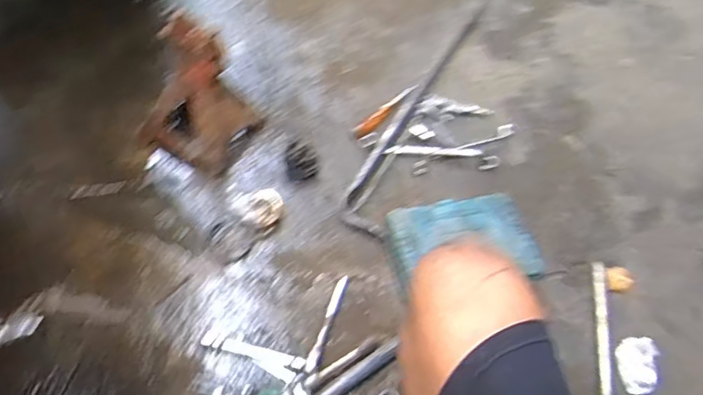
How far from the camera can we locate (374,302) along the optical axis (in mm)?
933

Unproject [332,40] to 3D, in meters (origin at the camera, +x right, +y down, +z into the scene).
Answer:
(-0.048, -0.345, 1.222)

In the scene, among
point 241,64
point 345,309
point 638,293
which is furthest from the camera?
point 241,64

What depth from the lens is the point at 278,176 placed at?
3.438ft

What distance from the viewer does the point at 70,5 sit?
3.780ft

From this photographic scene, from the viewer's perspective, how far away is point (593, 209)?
1.091m

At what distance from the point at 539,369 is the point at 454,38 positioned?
946 mm

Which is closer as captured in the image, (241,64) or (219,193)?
(219,193)

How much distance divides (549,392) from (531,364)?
27mm

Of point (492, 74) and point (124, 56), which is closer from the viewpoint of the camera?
point (124, 56)

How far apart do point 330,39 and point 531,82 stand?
0.444m

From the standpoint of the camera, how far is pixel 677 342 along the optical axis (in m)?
1.006

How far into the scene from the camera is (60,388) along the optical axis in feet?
2.538

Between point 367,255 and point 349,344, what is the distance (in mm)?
175

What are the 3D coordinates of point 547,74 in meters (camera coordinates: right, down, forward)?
(0.425, -0.270, 1.281)

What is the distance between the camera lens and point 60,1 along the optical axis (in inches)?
45.36

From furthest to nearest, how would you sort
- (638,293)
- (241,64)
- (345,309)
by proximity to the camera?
1. (241,64)
2. (638,293)
3. (345,309)

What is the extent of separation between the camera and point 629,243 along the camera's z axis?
106.6 centimetres

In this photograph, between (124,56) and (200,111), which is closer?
(200,111)

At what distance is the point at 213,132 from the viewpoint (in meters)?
0.979

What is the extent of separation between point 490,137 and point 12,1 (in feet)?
3.544

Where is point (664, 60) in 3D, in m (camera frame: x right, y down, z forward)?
(0.729, -0.320, 1.408)

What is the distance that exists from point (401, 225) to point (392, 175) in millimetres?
132
